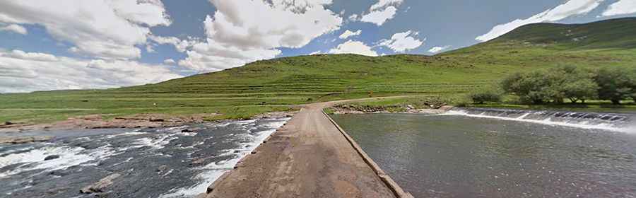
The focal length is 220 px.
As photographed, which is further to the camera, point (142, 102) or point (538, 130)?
point (142, 102)

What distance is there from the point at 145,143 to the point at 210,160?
12.1 m

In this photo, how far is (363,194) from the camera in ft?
28.7

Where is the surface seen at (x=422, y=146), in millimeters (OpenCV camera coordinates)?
(8861, 3968, 18734)

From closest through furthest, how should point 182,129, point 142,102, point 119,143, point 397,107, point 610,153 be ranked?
point 610,153
point 119,143
point 182,129
point 397,107
point 142,102

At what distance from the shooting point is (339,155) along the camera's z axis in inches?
554

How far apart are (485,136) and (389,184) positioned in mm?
19006

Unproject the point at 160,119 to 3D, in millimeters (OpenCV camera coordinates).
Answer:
(-28126, 3603, 39688)

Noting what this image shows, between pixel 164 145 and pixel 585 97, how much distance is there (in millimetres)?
62382

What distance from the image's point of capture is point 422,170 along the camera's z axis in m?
12.7

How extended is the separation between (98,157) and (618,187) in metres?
32.7

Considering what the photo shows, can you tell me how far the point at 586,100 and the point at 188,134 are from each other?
7438 centimetres

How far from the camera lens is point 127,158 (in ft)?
57.0

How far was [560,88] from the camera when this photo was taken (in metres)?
39.6

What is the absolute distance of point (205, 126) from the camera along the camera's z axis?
3381 centimetres

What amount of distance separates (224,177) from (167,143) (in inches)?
661

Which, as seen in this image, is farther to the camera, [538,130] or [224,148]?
[538,130]

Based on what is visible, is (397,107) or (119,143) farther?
(397,107)

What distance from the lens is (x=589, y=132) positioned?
23.0m

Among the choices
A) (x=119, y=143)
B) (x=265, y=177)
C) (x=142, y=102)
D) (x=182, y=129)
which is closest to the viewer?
(x=265, y=177)

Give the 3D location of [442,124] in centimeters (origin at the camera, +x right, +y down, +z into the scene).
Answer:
(1712, 356, 3062)

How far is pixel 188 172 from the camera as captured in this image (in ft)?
45.7

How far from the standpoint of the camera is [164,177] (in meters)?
13.1
